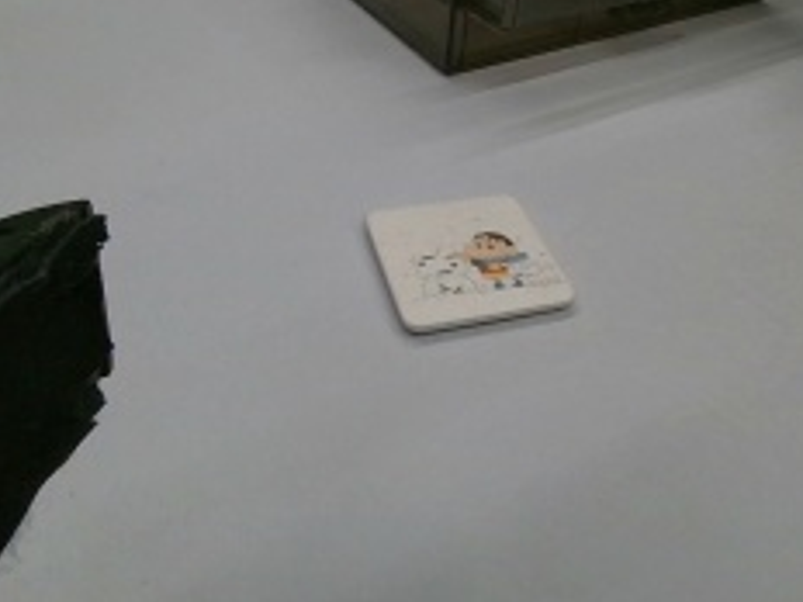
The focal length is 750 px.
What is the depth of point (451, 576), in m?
0.174
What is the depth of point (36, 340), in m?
0.078
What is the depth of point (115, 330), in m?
0.223
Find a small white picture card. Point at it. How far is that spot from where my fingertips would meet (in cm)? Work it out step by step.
Where the fingertips would meet: pixel (486, 271), depth ≈ 11.4 cm
Small white picture card: pixel (468, 268), depth ≈ 24.8 cm
Ahead = object depth − fingertip depth = 24.8 − 11.4 = 13.4 cm
Right of the fingertips ≈ 0.6 cm
Down from the fingertips ≈ 0.8 cm
Straight-line distance = √(ahead² + right² + down²) = √(13.4² + 0.6² + 0.8²) = 13.4 cm
